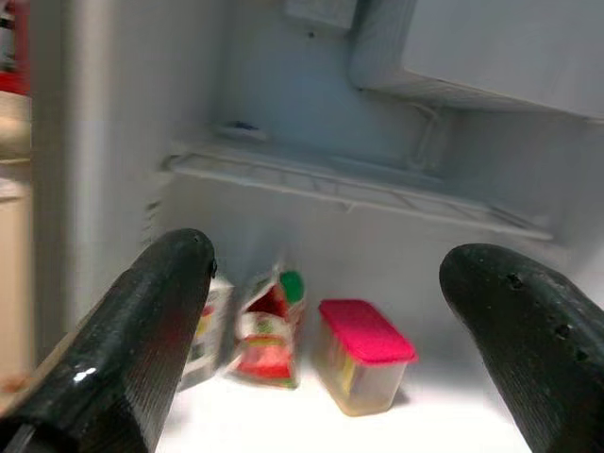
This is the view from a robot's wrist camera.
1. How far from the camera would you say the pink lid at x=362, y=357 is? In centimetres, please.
31.2 cm
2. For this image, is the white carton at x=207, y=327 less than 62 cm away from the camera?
Yep
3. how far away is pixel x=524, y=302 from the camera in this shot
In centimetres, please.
7.1 cm
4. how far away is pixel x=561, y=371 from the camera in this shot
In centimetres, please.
6.3 cm
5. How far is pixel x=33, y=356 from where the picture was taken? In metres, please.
0.204 m
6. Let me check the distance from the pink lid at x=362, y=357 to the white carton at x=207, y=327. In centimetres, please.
12.8 cm
